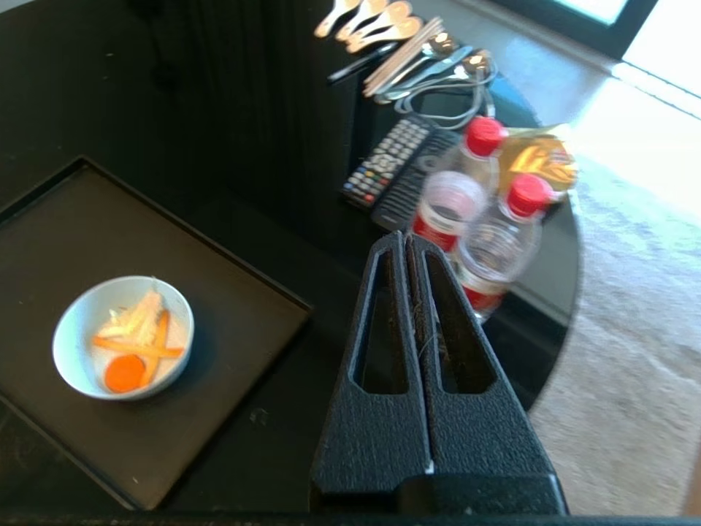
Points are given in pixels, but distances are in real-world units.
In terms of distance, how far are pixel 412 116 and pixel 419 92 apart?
0.069 metres

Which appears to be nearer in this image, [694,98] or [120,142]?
[120,142]

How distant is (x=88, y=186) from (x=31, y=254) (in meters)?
0.106

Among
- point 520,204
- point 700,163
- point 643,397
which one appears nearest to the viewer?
point 520,204

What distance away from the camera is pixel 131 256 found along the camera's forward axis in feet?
1.771

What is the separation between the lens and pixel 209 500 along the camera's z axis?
0.415m

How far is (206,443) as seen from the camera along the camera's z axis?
44.1cm

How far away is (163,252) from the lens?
0.547 metres

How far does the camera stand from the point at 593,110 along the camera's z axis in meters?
1.482

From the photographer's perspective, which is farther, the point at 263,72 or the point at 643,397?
the point at 643,397

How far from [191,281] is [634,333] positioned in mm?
992

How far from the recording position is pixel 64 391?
45.6 cm

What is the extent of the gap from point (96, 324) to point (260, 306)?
6.37 inches

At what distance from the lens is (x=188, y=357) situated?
1.532 feet

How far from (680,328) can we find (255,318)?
3.422ft

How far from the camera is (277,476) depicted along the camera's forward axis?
0.430 m

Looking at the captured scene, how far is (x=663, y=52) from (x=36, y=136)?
187.8 centimetres

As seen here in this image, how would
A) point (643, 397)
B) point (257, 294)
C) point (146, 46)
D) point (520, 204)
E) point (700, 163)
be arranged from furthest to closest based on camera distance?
point (700, 163) > point (643, 397) > point (146, 46) > point (257, 294) > point (520, 204)

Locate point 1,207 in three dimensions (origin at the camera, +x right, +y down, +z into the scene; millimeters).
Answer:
(-404, -65, 560)

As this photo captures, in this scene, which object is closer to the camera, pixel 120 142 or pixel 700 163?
pixel 120 142

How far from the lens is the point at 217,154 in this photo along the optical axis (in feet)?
2.107

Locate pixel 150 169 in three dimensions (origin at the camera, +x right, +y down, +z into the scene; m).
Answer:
(-0.256, -0.121, 0.617)

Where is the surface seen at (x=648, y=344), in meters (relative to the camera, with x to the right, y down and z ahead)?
(0.678, 0.185, 1.037)
